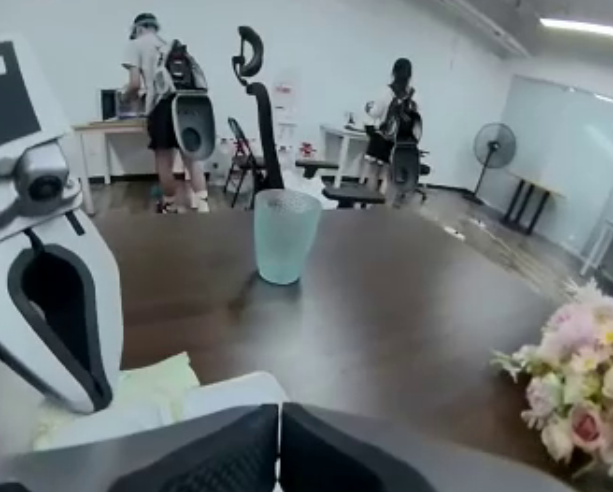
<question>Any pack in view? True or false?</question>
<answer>true</answer>
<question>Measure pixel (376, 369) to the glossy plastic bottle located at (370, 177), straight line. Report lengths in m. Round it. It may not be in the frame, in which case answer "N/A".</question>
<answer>N/A</answer>
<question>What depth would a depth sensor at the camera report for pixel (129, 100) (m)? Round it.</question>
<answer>about 2.0 meters</answer>
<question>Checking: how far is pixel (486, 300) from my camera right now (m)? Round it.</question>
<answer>about 0.4 meters</answer>
